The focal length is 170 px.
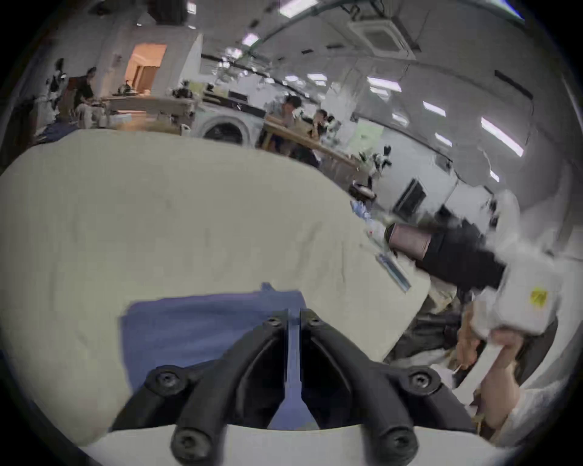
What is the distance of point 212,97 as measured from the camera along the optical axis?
964mm

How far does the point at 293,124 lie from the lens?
6.015 feet

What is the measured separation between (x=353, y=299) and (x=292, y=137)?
1634 mm

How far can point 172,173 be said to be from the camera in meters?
0.391

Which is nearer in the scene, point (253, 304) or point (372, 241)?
point (253, 304)

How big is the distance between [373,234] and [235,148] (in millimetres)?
845

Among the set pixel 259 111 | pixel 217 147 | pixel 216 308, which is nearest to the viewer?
pixel 216 308

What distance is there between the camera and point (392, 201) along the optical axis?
5193mm

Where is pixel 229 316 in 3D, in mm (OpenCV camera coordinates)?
(-66, 87, 161)

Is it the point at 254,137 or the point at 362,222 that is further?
the point at 254,137

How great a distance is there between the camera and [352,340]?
246 millimetres

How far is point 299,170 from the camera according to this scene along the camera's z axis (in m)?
1.036

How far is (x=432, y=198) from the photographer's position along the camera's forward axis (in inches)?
185.66

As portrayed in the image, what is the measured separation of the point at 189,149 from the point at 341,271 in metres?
0.732

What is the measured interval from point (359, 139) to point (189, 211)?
5752 mm

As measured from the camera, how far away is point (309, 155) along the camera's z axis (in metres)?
2.514

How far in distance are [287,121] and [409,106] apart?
6.937 meters

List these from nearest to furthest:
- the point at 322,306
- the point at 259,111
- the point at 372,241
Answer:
1. the point at 322,306
2. the point at 372,241
3. the point at 259,111

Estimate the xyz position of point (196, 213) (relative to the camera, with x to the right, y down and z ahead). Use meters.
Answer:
(-0.197, -0.041, 0.319)

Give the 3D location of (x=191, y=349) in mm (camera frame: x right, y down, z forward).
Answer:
(-90, 103, 114)

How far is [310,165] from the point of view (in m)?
2.574

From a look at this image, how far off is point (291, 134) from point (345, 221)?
1262mm

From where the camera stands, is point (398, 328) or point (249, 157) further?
point (249, 157)
